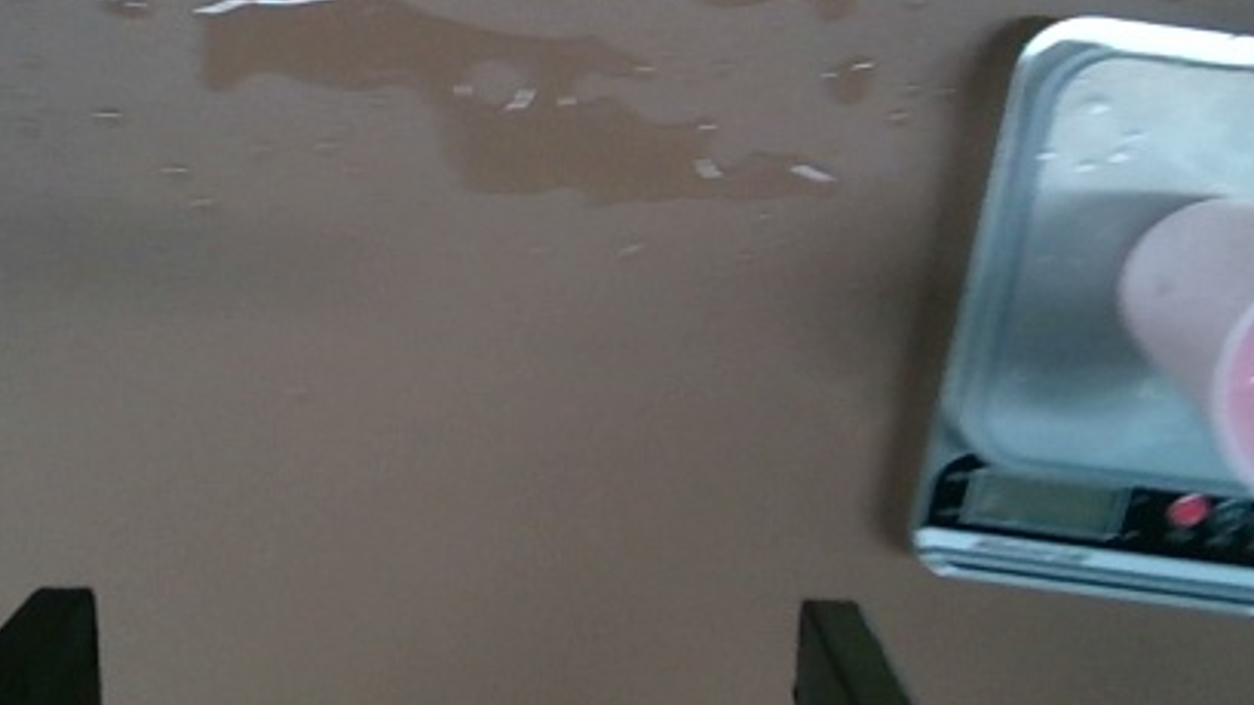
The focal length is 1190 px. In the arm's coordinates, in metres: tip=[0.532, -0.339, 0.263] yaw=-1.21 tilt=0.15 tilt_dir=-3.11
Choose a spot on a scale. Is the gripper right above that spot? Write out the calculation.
Scale: at (1077, 476)
Going straight down, the gripper lands at: (531, 216)
Error right in the picture ≈ 0.190 m
Error up in the picture ≈ -0.090 m
Picture right, in the arm's axes = (cos(yaw), sin(yaw)) = (cos(-1.21), sin(-1.21)) = (0.353, -0.936)
Picture up, in the arm's axes = (-sin(yaw), cos(yaw)) = (0.936, 0.353)
Move = error right × picture right + error up × picture up = 0.190 × (0.353, -0.936) + (-0.090) × (0.936, 0.353) = (-0.017, -0.210) m
Goal = tip + move = (0.532, -0.339) + (-0.017, -0.210) = (0.515, -0.549) m
Length of the move = √((-0.017)² + (-0.210)²) = 0.211 m
Lined up (within 0.02 m)? 0.211 ≥ 0.02, so no
